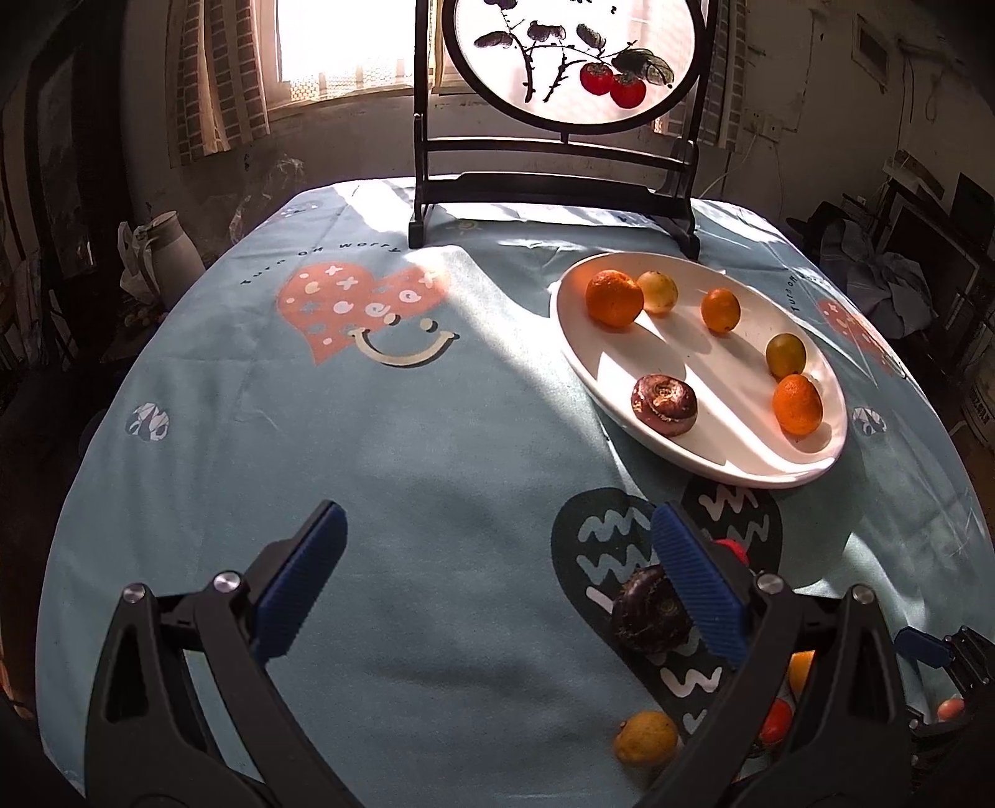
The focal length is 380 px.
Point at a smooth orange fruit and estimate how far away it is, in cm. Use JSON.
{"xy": [613, 298], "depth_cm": 26.6}
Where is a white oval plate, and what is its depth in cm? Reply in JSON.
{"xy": [737, 444], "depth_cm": 21.3}
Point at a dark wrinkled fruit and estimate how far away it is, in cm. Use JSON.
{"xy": [651, 621], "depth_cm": 13.3}
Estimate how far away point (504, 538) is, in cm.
17.9
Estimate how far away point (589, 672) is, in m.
0.13
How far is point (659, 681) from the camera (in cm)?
12.8
